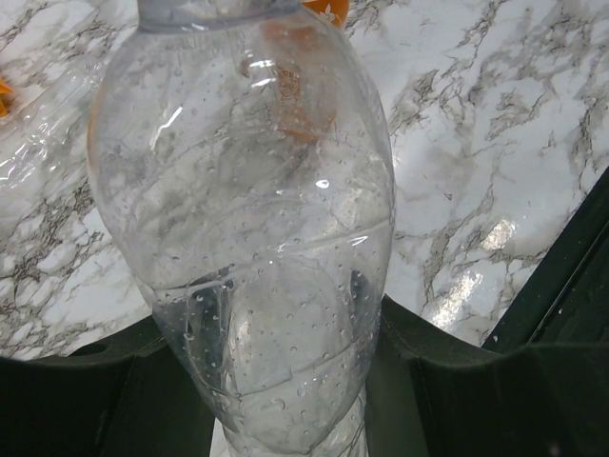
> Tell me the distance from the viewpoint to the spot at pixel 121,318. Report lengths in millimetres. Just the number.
351
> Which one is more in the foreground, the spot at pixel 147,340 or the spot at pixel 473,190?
spot at pixel 147,340
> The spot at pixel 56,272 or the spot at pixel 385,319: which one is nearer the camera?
spot at pixel 385,319
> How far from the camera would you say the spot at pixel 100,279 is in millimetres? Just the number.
361
